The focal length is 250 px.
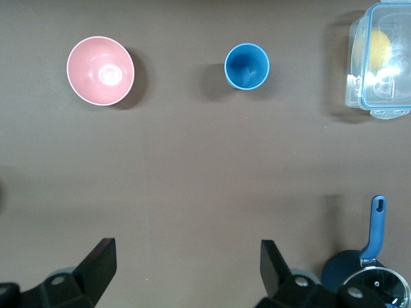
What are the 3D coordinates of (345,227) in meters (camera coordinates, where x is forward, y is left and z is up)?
(0.627, -0.351, -0.185)

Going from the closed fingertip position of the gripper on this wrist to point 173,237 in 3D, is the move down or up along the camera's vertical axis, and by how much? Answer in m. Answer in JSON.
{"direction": "down", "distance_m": 0.146}

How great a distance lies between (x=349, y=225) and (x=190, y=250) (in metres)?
0.406

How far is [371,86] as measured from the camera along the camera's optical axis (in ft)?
1.702

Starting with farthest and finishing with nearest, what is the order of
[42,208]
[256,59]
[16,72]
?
[42,208] > [16,72] > [256,59]

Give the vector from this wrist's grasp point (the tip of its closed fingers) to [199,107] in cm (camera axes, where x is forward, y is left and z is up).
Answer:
(40.7, 0.7, 16.7)

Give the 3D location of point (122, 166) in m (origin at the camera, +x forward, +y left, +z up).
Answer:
(0.586, 0.200, -0.027)

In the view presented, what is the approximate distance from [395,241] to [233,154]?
1.589 ft

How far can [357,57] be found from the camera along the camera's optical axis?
1.704 feet

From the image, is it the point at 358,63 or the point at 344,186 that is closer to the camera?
the point at 358,63

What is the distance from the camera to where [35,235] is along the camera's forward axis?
1.987 ft

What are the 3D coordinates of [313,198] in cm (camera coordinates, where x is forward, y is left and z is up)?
(61.3, -26.2, -10.8)

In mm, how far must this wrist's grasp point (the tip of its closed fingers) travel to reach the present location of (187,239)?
481

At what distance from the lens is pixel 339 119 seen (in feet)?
1.920

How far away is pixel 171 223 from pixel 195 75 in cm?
35.8

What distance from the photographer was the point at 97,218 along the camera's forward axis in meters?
0.604

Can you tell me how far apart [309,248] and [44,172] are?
678 mm

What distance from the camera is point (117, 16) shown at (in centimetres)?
53.6

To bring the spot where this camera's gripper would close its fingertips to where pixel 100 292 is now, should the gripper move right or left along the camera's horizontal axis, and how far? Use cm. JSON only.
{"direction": "left", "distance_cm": 4.5}

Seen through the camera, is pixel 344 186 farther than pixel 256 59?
Yes

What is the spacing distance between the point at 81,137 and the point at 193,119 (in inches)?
10.41

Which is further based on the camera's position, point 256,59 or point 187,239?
point 187,239

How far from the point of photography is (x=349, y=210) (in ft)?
2.035

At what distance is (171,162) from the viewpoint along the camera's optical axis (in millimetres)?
588

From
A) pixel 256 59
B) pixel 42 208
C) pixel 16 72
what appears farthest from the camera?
pixel 42 208

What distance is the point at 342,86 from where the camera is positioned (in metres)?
0.574

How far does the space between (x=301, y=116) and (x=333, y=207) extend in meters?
0.245
